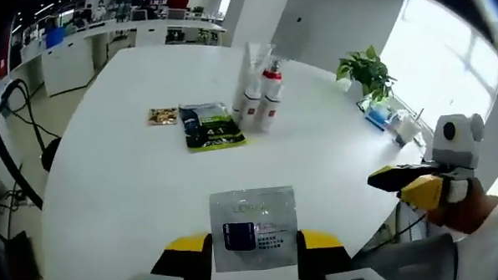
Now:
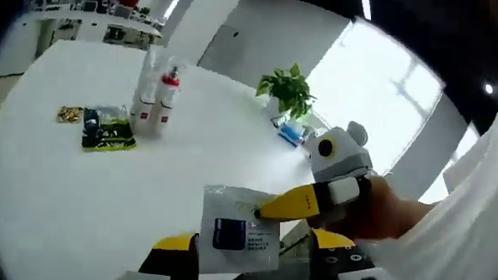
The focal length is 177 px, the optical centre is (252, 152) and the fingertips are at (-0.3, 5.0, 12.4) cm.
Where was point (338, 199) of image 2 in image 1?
[453, 198]
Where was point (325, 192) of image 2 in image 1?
[446, 189]
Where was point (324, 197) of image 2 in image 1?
[444, 194]
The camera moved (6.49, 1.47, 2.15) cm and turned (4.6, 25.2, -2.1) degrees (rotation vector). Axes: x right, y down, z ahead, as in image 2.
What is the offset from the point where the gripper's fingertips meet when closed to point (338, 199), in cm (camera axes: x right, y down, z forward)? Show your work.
In image 1: (453, 198)
Lens distortion: too large to triangulate
Estimated depth ~ 13.7 cm
Right of the camera ~ 7.5 cm
Down from the camera ~ 4.0 cm
Offset = (right, down, depth) - fingertips = (7.5, 4.0, 13.7) - (-0.3, 5.0, 12.4) = (7.8, -1.0, 1.3) cm
Between the fingers? no
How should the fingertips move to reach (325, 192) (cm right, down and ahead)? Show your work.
In image 1: (446, 189)
Lens distortion: too large to triangulate
Estimated depth ~ 14.2 cm
Right of the camera ~ 6.4 cm
Down from the camera ~ 3.5 cm
Offset = (right, down, depth) - fingertips = (6.4, 3.5, 14.2) - (-0.3, 5.0, 12.4) = (6.7, -1.5, 1.8) cm
Between the fingers? no
